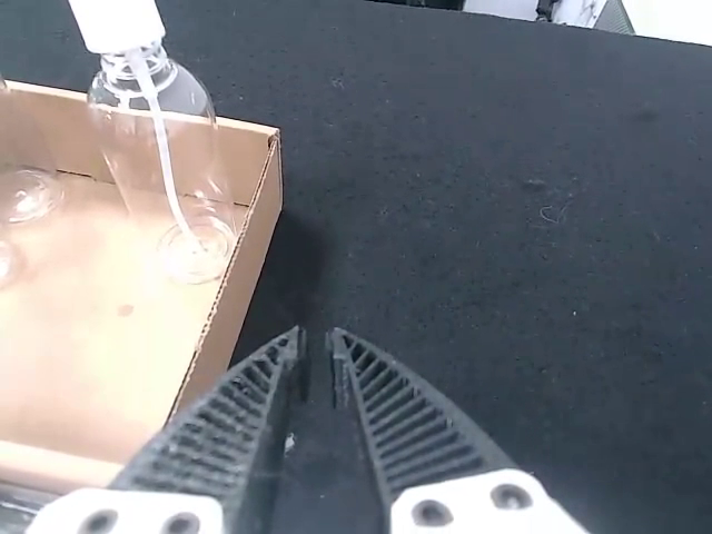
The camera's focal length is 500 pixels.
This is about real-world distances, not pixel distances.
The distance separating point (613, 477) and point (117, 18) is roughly 25.4 cm.
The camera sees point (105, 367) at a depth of 22.5 cm.
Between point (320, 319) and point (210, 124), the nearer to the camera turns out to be point (210, 124).
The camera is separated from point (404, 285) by 27.0 cm.
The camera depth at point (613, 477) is 21.9 cm.
